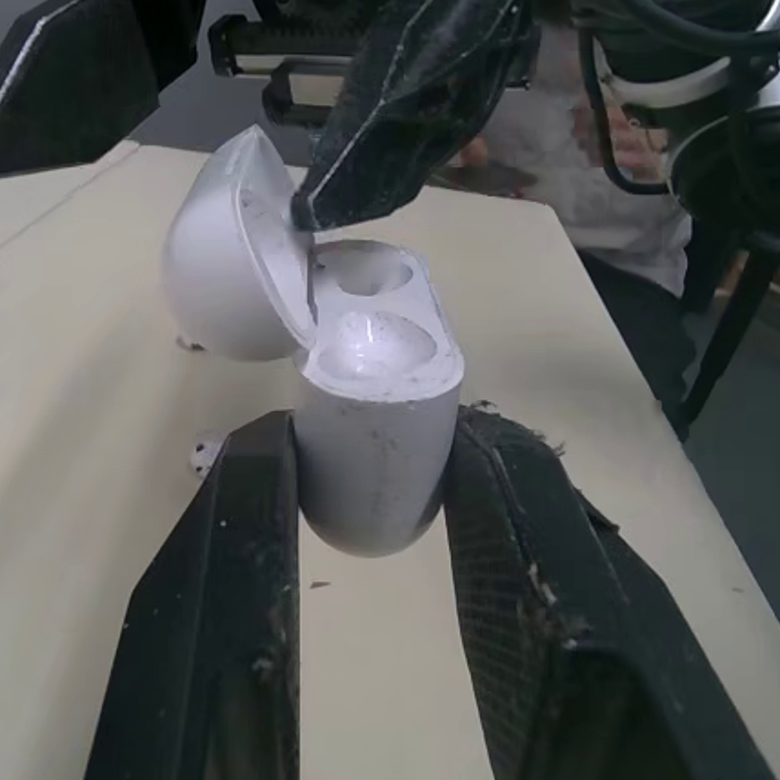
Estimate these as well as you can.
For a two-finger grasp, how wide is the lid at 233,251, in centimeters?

Probably around 2.0 centimeters.

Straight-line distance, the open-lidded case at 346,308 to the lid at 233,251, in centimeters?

I'd say 1.5 centimeters.

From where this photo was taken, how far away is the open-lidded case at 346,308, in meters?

Close to 0.088 meters.

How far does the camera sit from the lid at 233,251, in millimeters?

It's 85 millimeters away.

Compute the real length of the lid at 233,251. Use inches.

My estimate is 1.1 inches.

